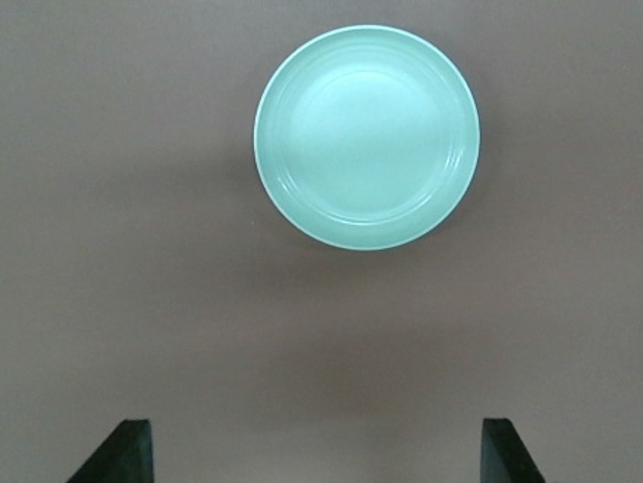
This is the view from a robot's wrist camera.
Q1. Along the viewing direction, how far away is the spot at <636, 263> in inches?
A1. 21.8

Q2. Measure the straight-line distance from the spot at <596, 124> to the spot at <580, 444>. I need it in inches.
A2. 13.9

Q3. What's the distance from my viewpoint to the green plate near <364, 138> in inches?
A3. 20.1

